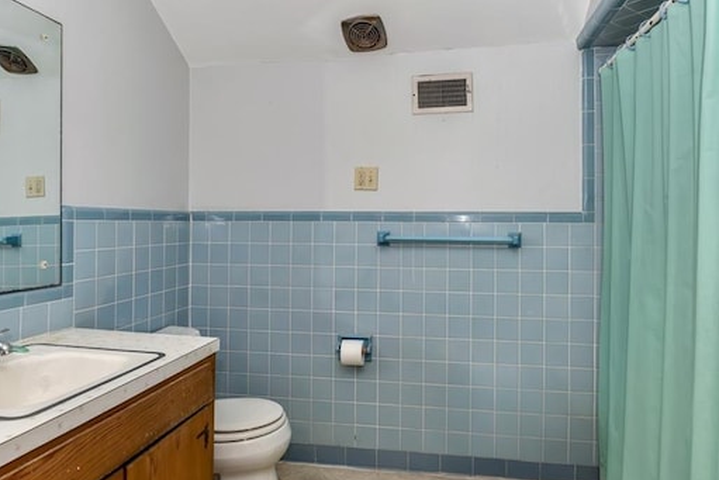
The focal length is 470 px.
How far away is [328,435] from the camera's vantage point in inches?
91.8

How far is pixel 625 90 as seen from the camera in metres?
1.61

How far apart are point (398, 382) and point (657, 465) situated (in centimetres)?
112

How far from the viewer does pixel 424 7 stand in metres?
1.98

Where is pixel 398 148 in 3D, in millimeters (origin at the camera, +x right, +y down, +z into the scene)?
(190, -435, 2193)

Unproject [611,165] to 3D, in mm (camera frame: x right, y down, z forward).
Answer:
(996, -295, 1789)

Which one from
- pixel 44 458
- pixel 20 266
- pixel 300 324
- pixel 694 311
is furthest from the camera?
pixel 300 324

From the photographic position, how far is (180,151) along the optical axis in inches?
91.7

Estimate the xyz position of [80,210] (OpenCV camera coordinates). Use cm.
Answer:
(-98, -11, 170)

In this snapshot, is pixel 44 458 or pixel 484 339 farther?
pixel 484 339

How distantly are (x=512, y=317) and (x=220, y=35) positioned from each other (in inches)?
75.2

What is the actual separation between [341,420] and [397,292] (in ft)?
2.25

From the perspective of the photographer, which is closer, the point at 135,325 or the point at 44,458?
the point at 44,458

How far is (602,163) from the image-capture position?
2001 millimetres

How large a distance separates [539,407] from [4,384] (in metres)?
1.97

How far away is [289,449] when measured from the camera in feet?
7.82

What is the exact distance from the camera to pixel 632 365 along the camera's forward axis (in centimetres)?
150

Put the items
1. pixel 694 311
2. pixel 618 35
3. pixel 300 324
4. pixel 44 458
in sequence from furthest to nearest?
1. pixel 300 324
2. pixel 618 35
3. pixel 694 311
4. pixel 44 458

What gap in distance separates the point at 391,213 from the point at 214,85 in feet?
3.66

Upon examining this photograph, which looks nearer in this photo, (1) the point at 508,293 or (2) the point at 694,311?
(2) the point at 694,311

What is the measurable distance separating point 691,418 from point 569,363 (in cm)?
94

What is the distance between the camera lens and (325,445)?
234 cm

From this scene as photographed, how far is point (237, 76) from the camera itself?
2.35 meters
